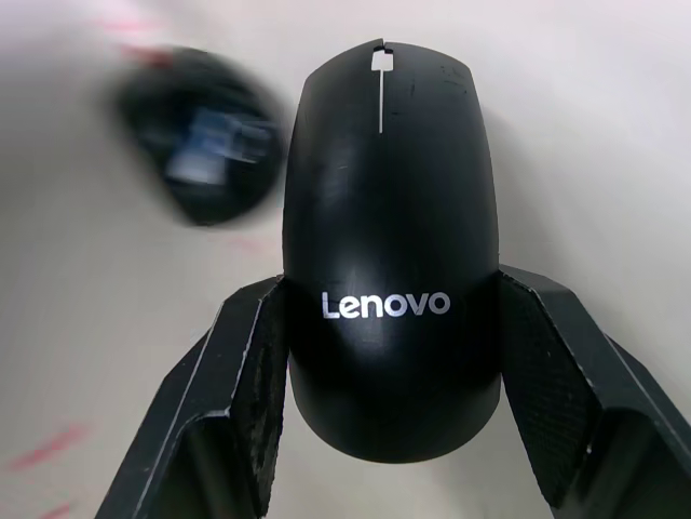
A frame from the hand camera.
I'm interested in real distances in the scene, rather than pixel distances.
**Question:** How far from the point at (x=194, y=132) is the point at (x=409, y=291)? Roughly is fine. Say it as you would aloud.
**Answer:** One hundred twenty-five millimetres.

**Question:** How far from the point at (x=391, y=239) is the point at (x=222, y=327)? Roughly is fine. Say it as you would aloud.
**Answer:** Thirty-seven millimetres.

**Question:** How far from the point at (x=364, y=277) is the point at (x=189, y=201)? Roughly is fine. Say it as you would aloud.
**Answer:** One hundred ten millimetres.

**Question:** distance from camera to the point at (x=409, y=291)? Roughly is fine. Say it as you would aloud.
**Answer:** Eighty-two millimetres.

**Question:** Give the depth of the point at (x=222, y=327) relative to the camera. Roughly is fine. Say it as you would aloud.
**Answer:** Sixty-eight millimetres.

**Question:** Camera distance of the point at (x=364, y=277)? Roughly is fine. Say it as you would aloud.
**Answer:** Eighty-four millimetres.

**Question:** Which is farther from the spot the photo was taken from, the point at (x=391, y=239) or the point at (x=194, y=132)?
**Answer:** The point at (x=194, y=132).

